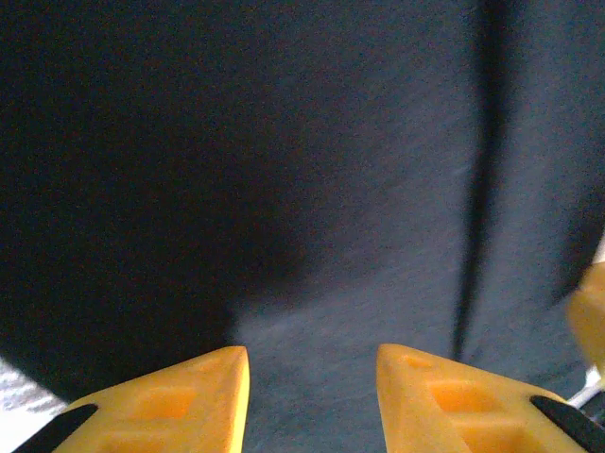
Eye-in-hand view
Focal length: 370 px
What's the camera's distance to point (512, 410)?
6.0 cm
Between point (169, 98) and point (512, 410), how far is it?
8.2 cm
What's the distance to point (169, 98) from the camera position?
7.1 cm
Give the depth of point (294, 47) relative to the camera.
7.8 cm
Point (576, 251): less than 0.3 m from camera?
Yes
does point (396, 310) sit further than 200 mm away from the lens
No
